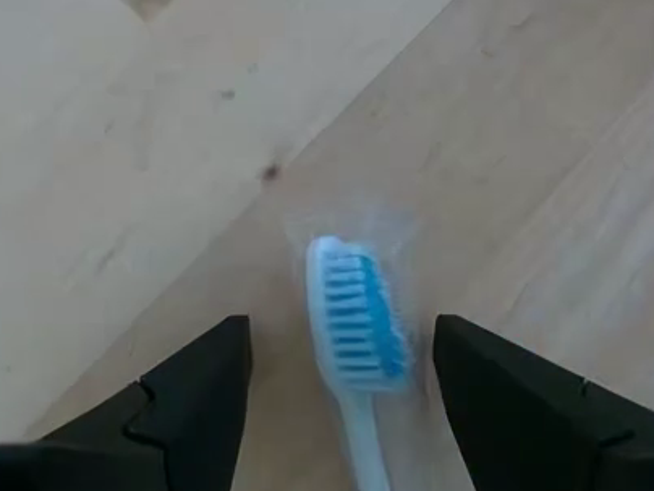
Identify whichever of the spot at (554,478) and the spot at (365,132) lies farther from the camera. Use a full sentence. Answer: In terms of distance to the camera, between the spot at (554,478) and the spot at (365,132) the larger belongs to the spot at (365,132).
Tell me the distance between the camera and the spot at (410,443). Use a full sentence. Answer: In camera coordinates, the spot at (410,443) has a depth of 10.7 centimetres.
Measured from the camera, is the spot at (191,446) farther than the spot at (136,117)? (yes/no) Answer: No.
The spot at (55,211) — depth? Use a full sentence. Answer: From where the picture was taken, the spot at (55,211) is about 10.4 centimetres away.
